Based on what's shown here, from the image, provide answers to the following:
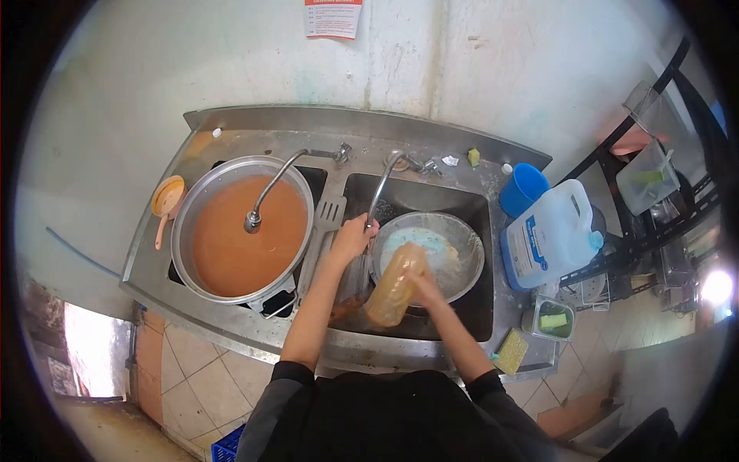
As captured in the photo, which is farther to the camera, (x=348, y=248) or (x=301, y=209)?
(x=301, y=209)

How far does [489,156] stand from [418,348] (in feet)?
2.266

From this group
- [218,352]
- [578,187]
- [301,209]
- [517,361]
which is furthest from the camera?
[218,352]

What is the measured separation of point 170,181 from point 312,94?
583 mm

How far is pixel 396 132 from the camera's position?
76.3 cm

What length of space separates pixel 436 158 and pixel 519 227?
36.2 centimetres

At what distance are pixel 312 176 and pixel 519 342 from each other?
30.05 inches

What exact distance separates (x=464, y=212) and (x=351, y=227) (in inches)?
18.13

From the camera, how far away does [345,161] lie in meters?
0.725

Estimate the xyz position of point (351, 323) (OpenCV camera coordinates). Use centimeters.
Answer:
(-9.2, 31.4, 77.0)

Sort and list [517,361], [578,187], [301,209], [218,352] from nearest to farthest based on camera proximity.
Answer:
[578,187]
[517,361]
[301,209]
[218,352]

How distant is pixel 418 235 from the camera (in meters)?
0.880

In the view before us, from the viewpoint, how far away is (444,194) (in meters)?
0.743

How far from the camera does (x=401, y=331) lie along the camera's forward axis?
33.33 inches

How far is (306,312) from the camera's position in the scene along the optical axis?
375mm

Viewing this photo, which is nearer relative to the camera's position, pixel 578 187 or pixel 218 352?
pixel 578 187

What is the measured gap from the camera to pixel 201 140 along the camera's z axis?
2.333 feet

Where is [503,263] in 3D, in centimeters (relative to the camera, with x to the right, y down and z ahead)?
(35.6, 8.8, 60.0)

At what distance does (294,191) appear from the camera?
0.757 metres

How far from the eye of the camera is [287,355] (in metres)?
0.333

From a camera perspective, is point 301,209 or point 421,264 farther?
point 301,209

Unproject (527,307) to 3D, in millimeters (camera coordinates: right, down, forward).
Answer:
(430, 218, 560)

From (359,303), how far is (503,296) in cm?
39.8
